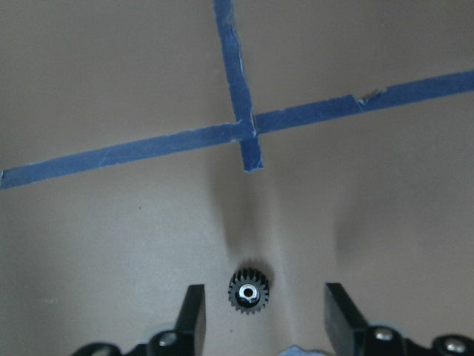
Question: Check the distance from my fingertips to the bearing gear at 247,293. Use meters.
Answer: 0.025

